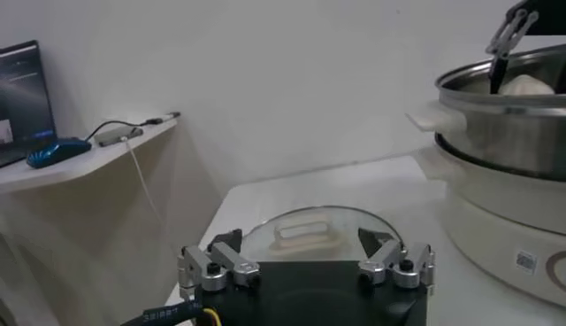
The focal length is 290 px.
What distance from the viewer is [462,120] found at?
11.70 inches

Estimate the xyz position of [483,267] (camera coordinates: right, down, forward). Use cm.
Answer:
(23.4, 12.0, 34.1)

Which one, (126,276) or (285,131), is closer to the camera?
(285,131)

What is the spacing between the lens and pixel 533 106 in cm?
23.3

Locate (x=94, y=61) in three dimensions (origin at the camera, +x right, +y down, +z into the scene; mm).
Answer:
(-479, -260, 719)

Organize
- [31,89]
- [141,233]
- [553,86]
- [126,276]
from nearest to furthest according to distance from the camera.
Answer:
[553,86] → [31,89] → [141,233] → [126,276]

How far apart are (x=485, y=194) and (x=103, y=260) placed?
3.485ft

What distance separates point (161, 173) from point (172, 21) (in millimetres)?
389

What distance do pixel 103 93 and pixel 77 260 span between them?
1.918 ft

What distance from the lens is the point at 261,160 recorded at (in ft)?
2.512

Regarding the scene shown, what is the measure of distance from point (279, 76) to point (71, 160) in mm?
449

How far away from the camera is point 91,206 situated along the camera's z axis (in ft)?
2.851

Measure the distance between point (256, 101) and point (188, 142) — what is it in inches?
8.42

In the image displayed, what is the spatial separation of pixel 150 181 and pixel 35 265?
0.577m

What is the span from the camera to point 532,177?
0.250 m

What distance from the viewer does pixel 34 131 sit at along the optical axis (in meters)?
0.741

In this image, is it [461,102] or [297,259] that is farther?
[297,259]

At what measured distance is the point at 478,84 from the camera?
16.46 inches

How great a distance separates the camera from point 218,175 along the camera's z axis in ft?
2.600

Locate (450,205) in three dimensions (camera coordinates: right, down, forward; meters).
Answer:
(0.219, 0.052, 0.384)

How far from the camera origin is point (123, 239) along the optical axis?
2.958ft

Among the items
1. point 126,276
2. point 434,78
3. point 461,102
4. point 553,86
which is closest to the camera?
point 461,102

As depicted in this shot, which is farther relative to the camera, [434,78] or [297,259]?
[434,78]
